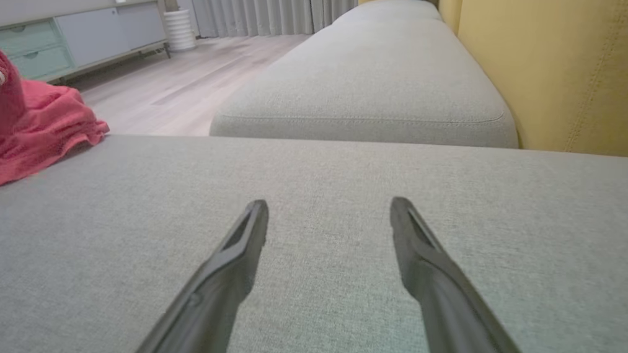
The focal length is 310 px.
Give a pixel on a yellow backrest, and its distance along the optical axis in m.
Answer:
[597,47], 0.344 m

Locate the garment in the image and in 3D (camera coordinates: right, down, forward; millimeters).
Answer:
(20, 116), at (-339, -70, 352)

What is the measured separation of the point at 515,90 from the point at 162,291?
0.62 meters

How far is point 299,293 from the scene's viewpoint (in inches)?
6.62

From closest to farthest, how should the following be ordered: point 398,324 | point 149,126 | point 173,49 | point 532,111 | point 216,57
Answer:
1. point 398,324
2. point 532,111
3. point 149,126
4. point 216,57
5. point 173,49

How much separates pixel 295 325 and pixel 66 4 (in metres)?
3.23

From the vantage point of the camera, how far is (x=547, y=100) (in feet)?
1.41

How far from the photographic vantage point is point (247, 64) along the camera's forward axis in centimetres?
247.8

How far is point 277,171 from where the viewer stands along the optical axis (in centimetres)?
29.2

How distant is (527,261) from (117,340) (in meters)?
0.23

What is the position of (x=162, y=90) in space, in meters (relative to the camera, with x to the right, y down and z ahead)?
(-0.987, -0.559, 2.021)

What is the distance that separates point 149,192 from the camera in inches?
10.87

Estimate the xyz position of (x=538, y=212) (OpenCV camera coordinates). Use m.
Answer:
(0.158, 0.025, 0.207)

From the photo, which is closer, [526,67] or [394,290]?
[394,290]

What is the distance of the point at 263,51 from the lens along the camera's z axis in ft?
9.32

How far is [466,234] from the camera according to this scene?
193 mm

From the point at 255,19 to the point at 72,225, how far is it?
3.98 m

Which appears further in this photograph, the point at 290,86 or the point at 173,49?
the point at 173,49

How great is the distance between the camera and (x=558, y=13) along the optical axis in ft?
1.34
